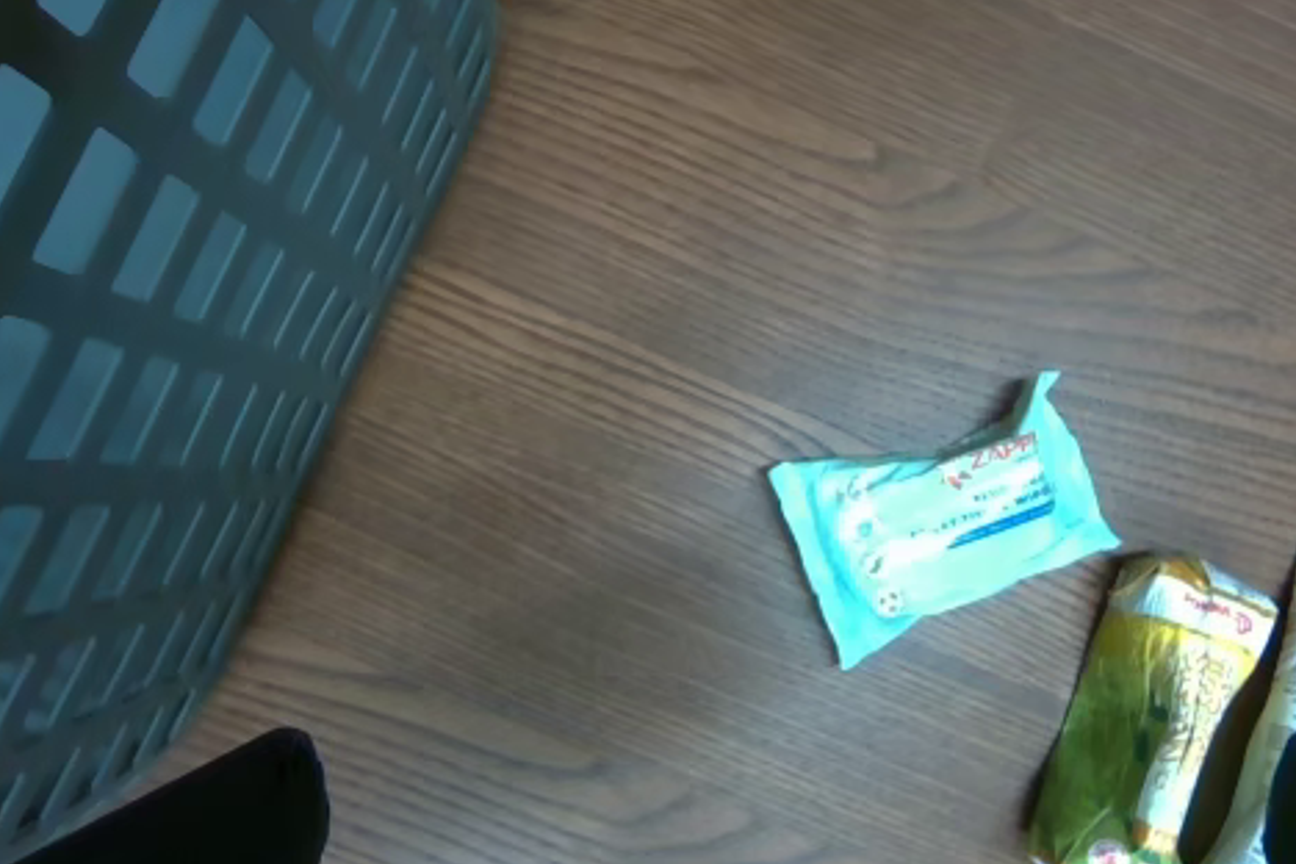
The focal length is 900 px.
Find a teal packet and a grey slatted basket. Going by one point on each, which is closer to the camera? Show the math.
Teal packet: pixel (923, 533), depth ≈ 34.9 cm
Grey slatted basket: pixel (184, 126), depth ≈ 17.7 cm
Depths: 17.7 < 34.9
Closer to the camera: grey slatted basket
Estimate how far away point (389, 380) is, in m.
0.363
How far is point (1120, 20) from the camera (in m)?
0.403
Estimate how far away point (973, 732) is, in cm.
37.7
